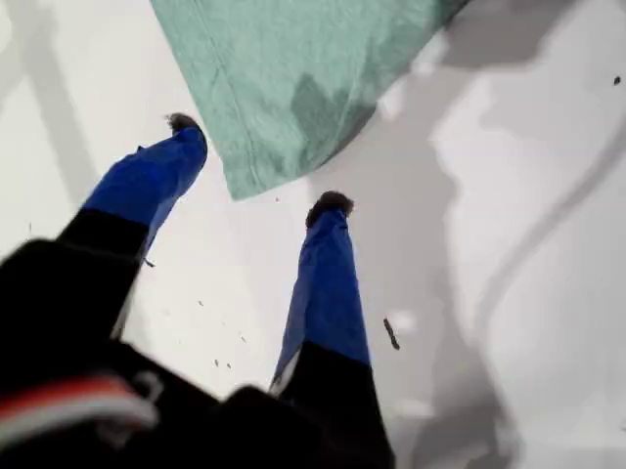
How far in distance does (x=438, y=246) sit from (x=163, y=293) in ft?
0.618

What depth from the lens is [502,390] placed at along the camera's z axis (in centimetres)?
24.4

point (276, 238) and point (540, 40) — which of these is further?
point (276, 238)

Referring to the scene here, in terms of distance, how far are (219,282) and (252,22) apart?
0.503ft

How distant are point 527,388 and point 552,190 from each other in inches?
3.93

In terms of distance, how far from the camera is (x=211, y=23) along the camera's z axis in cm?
25.0

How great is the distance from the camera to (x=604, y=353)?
0.218m

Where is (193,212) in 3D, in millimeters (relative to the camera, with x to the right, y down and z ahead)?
(-72, -14, 297)

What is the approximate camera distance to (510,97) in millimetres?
204

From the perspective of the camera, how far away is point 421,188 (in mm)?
231

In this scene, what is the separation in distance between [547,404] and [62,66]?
34.2 centimetres

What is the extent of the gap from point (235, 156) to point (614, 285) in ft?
0.635

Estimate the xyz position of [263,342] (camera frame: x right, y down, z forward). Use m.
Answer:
(-0.029, 0.068, 0.301)

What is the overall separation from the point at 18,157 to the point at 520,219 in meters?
0.337

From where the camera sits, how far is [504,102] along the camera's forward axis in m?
0.205

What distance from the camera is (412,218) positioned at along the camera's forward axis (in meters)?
0.237

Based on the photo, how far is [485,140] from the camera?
213 mm

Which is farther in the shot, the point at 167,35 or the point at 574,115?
the point at 167,35

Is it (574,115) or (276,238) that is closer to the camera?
(574,115)

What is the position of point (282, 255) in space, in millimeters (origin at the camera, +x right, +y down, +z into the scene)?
(-16, 12, 277)

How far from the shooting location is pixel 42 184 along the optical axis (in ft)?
1.135
